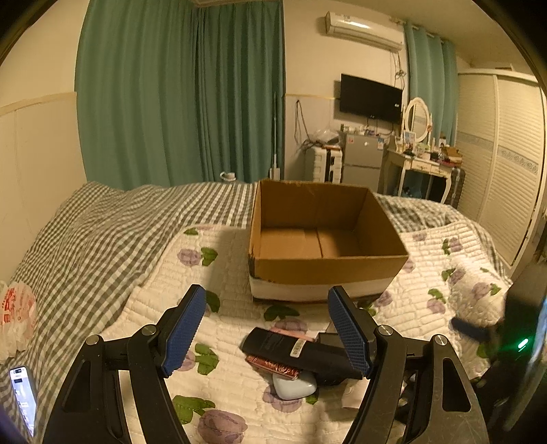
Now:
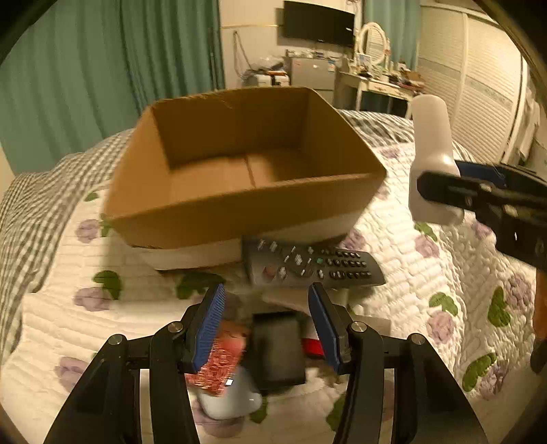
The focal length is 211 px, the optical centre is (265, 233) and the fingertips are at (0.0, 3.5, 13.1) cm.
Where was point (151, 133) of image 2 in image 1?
[259, 203]
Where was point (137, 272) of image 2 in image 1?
[233, 297]
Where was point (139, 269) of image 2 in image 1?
[235, 295]
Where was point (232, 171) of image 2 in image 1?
[307, 240]
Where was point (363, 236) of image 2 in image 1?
[391, 296]
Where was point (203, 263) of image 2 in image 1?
[293, 298]
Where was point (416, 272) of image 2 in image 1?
[425, 322]
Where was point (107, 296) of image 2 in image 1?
[208, 308]
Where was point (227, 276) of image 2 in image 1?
[300, 311]
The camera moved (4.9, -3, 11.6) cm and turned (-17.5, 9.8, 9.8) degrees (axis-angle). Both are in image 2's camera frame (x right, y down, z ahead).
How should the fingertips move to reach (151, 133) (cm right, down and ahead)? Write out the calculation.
Match in image 1: (259, 203)
Lens distortion: too large to triangulate
Depth ≈ 20.6 cm
Right of the camera ≈ -13.7 cm
Down from the camera ≈ -12.1 cm
Offset = (right, down, depth) − fingertips = (-13.7, -12.1, 20.6) − (0.0, 3.5, 13.1) = (-13.7, -15.6, 7.5) cm
If I closed now, would that point be between the fingertips? no
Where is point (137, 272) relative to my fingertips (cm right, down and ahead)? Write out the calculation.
Match in image 1: (233, 297)
Lens distortion: too large to triangulate
Depth ≈ 20.0 cm
Right of the camera ≈ -14.3 cm
Down from the camera ≈ 4.3 cm
Offset = (right, down, depth) − fingertips = (-14.3, 4.3, 20.0) − (0.0, 3.5, 13.1) = (-14.3, 0.8, 6.9) cm
If I closed now, would that point be between the fingertips? no
